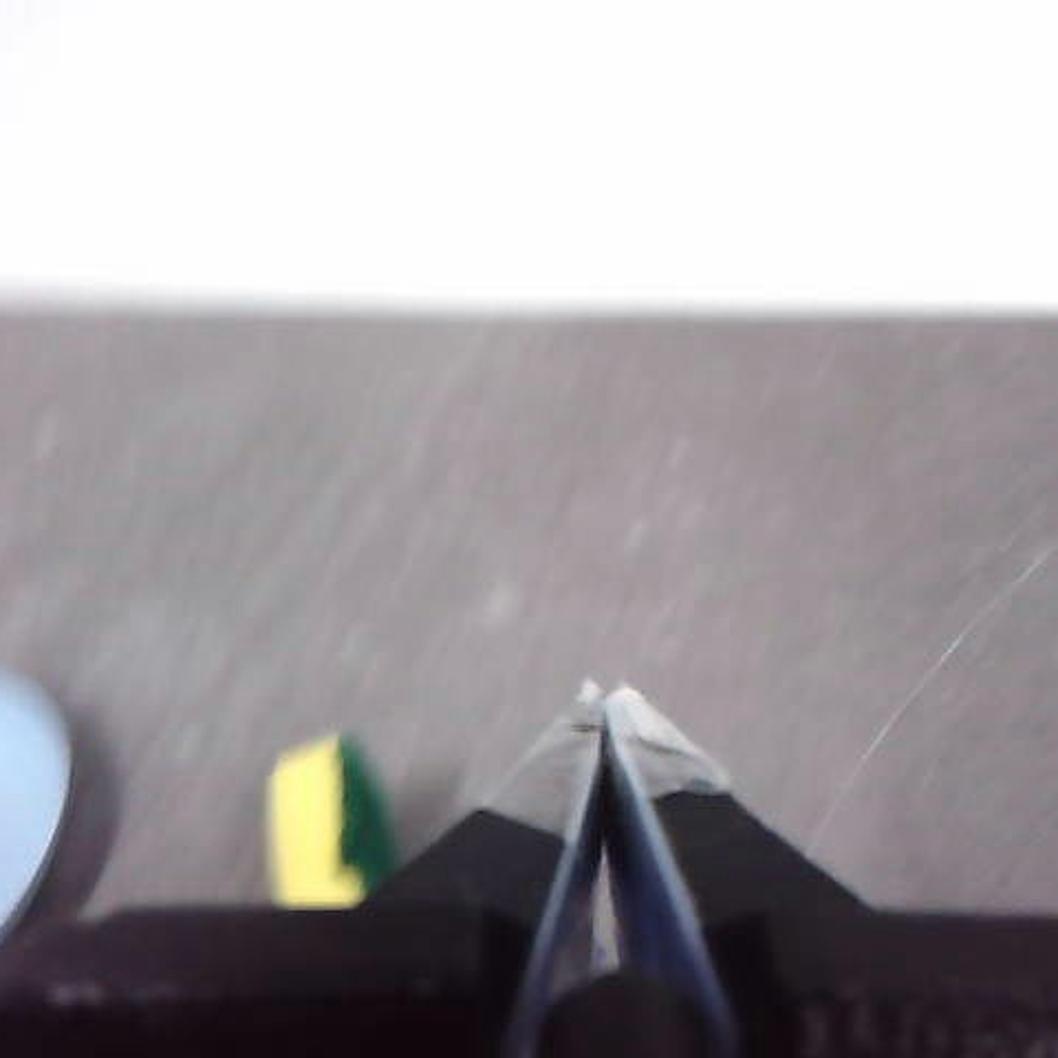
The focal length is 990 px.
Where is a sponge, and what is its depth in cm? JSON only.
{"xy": [329, 823], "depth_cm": 33.2}
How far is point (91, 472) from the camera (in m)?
0.63
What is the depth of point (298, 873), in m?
0.32
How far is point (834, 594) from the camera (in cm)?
50.3
